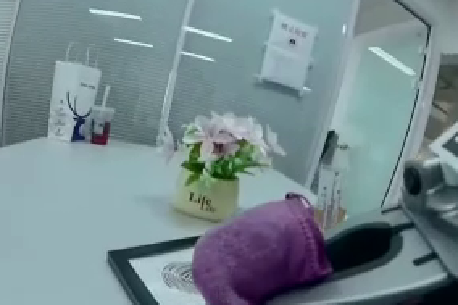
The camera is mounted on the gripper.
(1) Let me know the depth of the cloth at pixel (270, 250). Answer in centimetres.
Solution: The camera is 12.8 cm from the cloth at pixel (270, 250).
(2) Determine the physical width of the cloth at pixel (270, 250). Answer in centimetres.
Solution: 5.1 cm, roughly.
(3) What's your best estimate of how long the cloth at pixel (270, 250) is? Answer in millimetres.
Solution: Approximately 77 mm.
